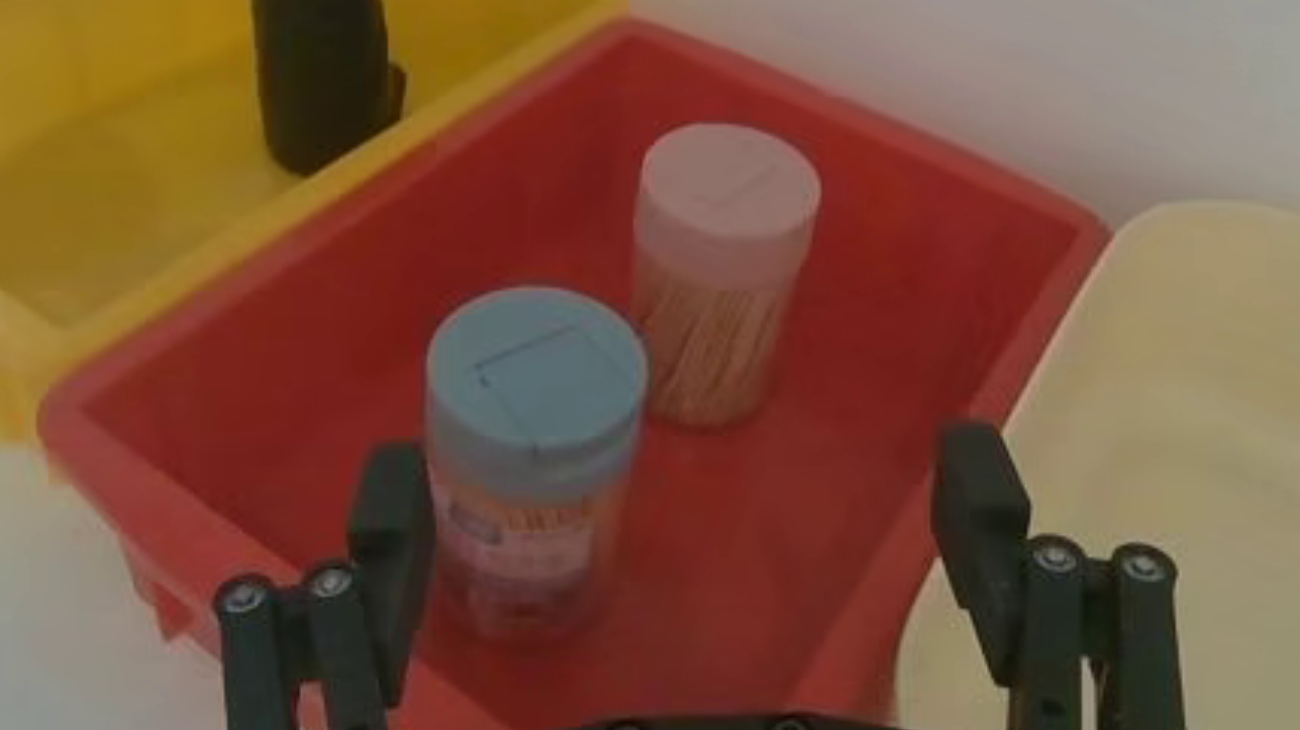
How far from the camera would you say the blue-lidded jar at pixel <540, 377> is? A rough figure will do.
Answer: From the viewpoint of this photo, the blue-lidded jar at pixel <540, 377> is 26 cm away.
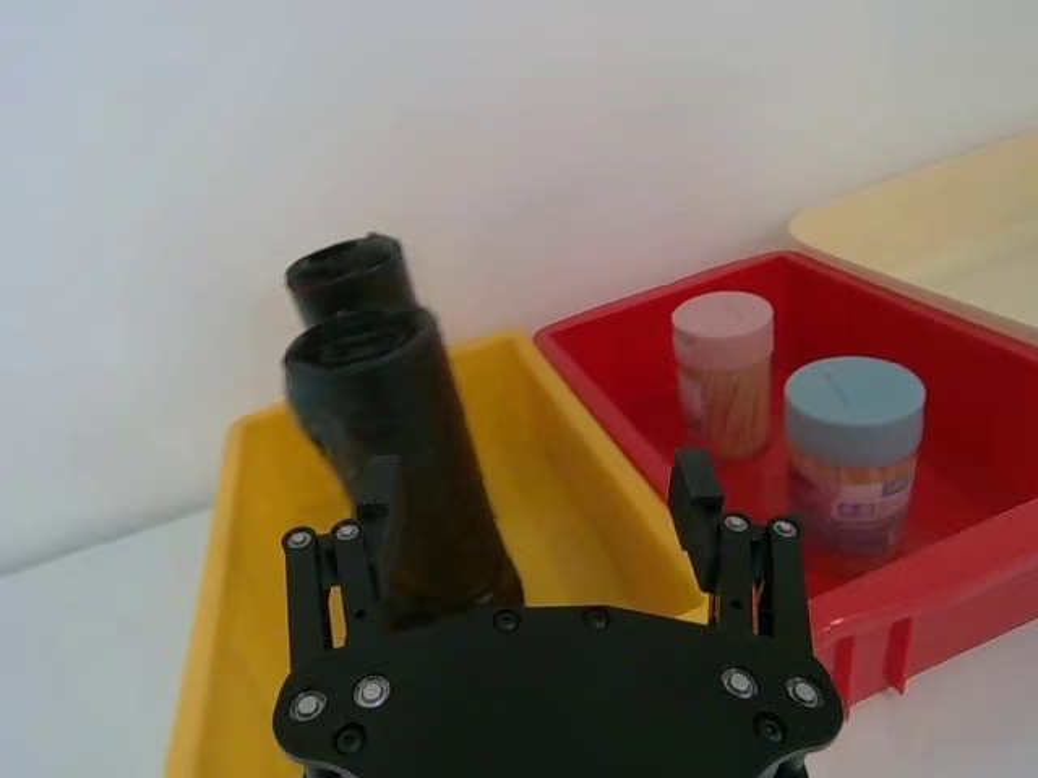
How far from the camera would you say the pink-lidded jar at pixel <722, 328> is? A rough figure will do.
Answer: From the viewpoint of this photo, the pink-lidded jar at pixel <722, 328> is 32 cm away.
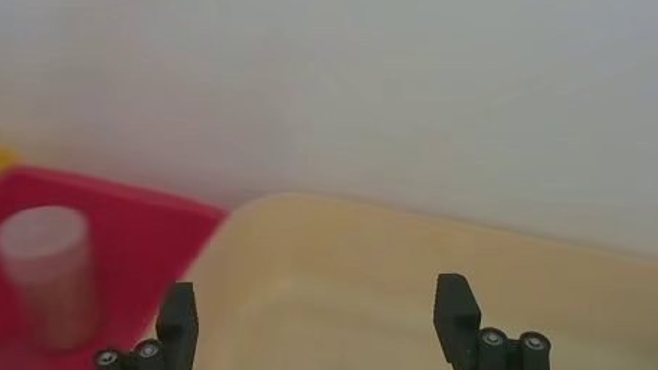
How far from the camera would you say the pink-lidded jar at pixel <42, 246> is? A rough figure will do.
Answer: From the viewpoint of this photo, the pink-lidded jar at pixel <42, 246> is 32 cm away.
